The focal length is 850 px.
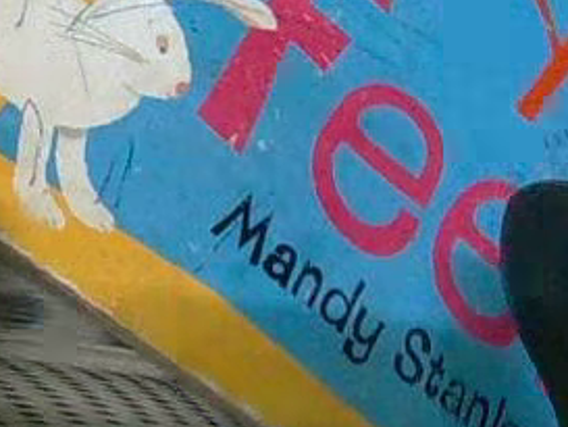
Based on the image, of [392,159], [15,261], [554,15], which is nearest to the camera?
[15,261]

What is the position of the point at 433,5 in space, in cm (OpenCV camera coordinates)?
(2.3, -3.3, 13.4)

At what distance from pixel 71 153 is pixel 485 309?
6.4 centimetres

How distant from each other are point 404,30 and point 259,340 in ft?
0.174

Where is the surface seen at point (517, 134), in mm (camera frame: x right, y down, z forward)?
(37, -13, 138)

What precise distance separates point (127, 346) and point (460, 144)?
6.0cm

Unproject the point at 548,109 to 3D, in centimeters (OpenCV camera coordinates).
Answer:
(4.3, -1.7, 14.3)

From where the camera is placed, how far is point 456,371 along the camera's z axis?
12.3 centimetres

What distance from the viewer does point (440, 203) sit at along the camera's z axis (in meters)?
0.128

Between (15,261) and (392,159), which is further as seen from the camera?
(392,159)

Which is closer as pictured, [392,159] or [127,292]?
[127,292]

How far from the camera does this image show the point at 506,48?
0.460 ft

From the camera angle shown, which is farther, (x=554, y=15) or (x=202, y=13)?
(x=554, y=15)

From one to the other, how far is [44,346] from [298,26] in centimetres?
5.6

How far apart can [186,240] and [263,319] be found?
0.57 inches

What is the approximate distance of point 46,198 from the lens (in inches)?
3.92

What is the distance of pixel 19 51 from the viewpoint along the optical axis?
0.331 feet

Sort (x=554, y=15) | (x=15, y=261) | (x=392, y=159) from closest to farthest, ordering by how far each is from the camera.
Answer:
(x=15, y=261), (x=392, y=159), (x=554, y=15)

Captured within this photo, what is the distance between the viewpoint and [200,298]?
0.351 feet

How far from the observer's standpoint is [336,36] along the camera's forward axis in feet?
0.405

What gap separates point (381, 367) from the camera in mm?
118

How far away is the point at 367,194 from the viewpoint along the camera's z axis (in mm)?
121
